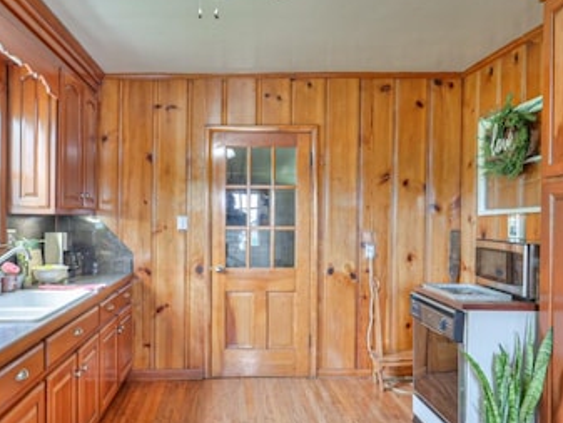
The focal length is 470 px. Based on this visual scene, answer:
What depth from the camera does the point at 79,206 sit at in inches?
127

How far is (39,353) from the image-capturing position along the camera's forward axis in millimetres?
1793

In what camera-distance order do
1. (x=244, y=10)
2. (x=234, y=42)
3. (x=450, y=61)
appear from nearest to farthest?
1. (x=244, y=10)
2. (x=234, y=42)
3. (x=450, y=61)

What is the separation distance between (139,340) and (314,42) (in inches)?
103

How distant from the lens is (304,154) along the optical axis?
394 cm

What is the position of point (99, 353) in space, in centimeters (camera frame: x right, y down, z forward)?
(-110, 86, 270)

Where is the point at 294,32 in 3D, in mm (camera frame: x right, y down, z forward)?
(64, -1120, 3039)

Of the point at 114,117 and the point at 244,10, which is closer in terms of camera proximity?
the point at 244,10

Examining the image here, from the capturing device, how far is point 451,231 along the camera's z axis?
3.99 metres

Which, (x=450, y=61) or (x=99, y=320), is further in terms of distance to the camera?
(x=450, y=61)

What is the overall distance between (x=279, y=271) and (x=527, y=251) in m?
1.85

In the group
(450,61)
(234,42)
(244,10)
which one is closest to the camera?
(244,10)

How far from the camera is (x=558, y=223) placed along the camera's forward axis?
2.29m

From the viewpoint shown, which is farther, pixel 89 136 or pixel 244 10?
pixel 89 136

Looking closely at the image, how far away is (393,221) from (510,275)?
134cm

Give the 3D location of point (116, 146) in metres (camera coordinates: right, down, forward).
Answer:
(-1.38, -0.54, 3.77)

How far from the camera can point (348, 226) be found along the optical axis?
3.97m

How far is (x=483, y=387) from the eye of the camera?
224 centimetres

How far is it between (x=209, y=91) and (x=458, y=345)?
2598 millimetres

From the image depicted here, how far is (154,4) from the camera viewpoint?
2.54m

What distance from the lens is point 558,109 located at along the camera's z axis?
7.62 ft

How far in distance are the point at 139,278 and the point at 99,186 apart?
821mm

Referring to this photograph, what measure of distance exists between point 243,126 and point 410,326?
2.14 m
